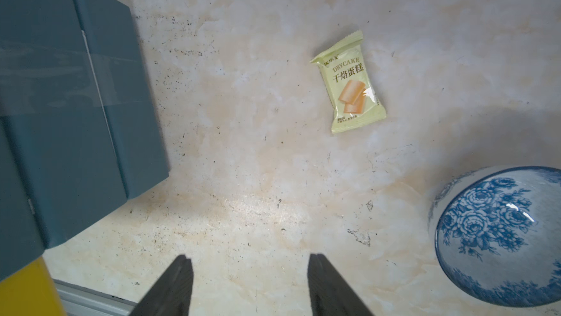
To put the blue bowl located at (499, 226) at the image centre by turning the camera, should the camera turn right or left?
right

In the camera's view, which direction should the gripper travel to get farther from the packet located at (358, 109), left or right?
left

